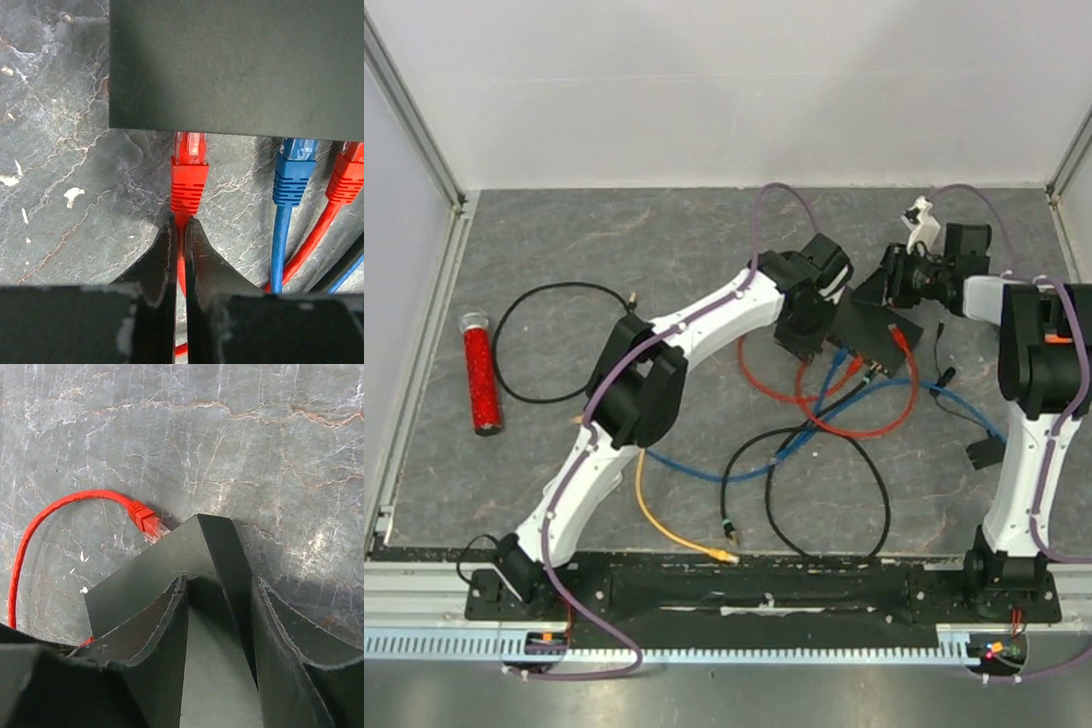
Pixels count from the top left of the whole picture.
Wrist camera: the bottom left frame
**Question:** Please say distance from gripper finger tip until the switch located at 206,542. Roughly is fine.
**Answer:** 19 mm.

